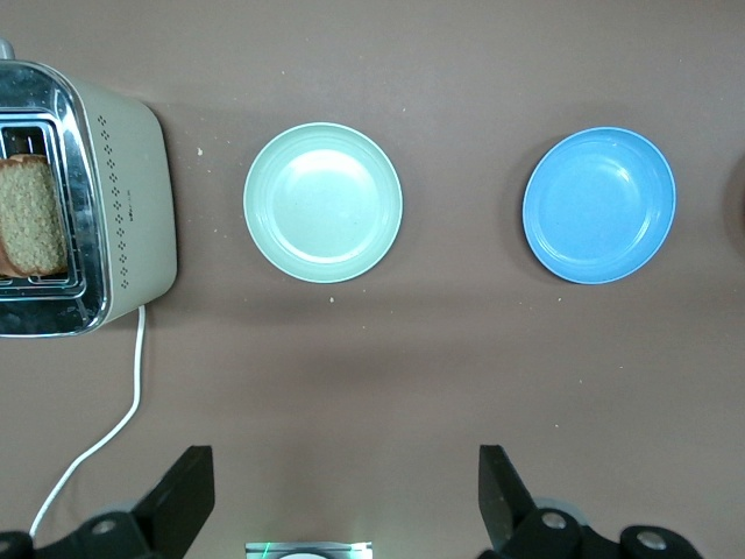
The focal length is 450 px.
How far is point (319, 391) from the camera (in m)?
0.643
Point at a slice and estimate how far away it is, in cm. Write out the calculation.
Position in the image: (32, 235)
Edges: (33, 155), (33, 275)
Size in pixels = 275 − 155 = 120 px
True size ≈ 10.7 cm
Depth = focal length × true size / size in pixels = 450 × 10.7 / 120 = 40.1 cm
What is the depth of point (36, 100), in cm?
38.4
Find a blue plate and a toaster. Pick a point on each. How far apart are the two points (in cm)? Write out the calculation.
Blue plate: at (598, 204), depth ≈ 58.2 cm
Toaster: at (99, 139), depth ≈ 41.6 cm
Offset in the image plane ≈ 54.8 cm
Depth offset = 58.2 − 41.6 = 16.6 cm
Distance = √(offset in the image plane² + depth offset²) = √(54.8² + 16.6²) = 57.3 cm
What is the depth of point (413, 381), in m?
0.642
